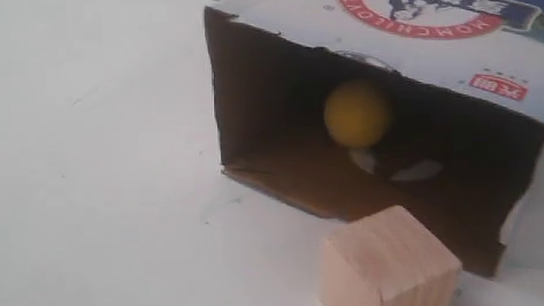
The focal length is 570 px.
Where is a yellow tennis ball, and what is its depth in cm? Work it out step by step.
Location: (357, 108)
Endpoints: (332, 91), (380, 138)
Apparent size = √((380 - 332)² + (138 - 91)²) = 67 px
Real size ≈ 5.5 cm
Distance from the camera = focal length × real size / apparent size = 570 × 5.5 / 67 = 46.8 cm
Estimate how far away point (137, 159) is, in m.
0.497
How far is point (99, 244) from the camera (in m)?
0.423
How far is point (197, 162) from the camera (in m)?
0.494
